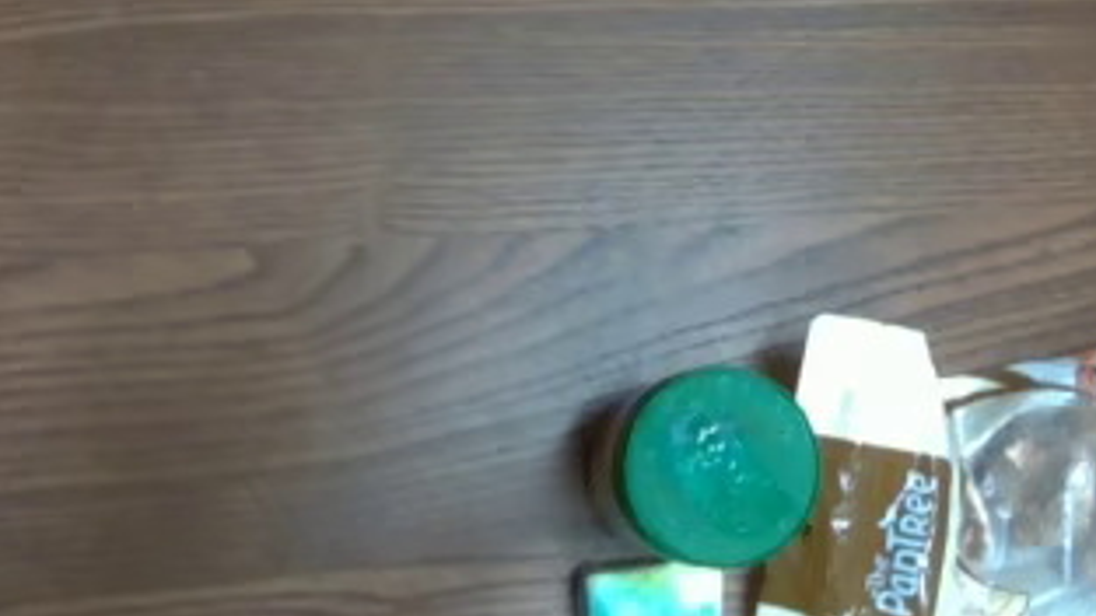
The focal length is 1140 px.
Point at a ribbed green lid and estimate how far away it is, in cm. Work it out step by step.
Location: (719, 446)
Edges: (621, 467), (817, 467)
Apparent size = 817 - 621 = 196 px
Actual size ≈ 6.5 cm
Distance from the camera = focal length × actual size / apparent size = 1140 × 6.5 / 196 = 37.8 cm
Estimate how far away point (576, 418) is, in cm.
44.6
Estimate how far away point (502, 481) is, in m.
0.437
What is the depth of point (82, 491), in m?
0.404
